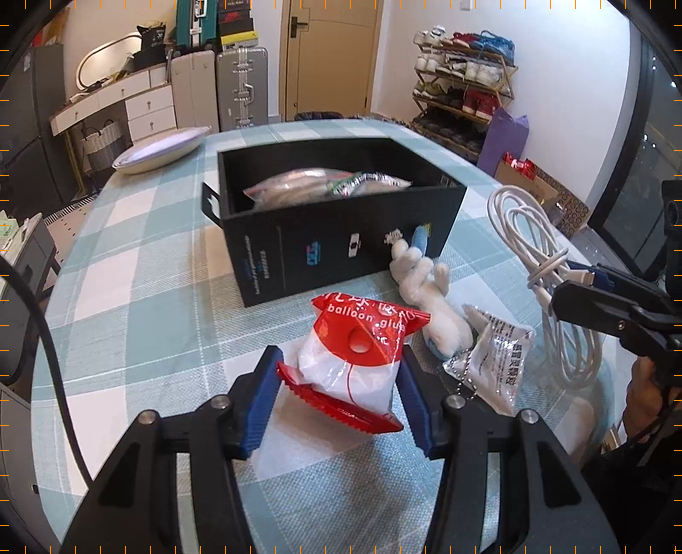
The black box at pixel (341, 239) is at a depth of 6.5 inches.
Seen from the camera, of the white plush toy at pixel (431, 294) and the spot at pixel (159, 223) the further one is the spot at pixel (159, 223).
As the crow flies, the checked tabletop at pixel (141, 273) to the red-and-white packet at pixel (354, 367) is 8.1 inches.
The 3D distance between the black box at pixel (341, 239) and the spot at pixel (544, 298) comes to 5.0 inches.
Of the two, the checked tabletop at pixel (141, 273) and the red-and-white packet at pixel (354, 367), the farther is the checked tabletop.
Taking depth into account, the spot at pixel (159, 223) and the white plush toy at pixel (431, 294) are 11.1 inches apart.
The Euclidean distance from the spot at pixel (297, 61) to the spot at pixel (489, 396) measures 99.3 inches.
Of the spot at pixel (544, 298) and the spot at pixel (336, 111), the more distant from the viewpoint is the spot at pixel (336, 111).
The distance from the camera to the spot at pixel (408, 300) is 6.7 inches.
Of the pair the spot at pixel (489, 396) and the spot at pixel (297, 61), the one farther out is the spot at pixel (297, 61).
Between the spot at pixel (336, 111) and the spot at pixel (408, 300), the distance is 103.0 inches.
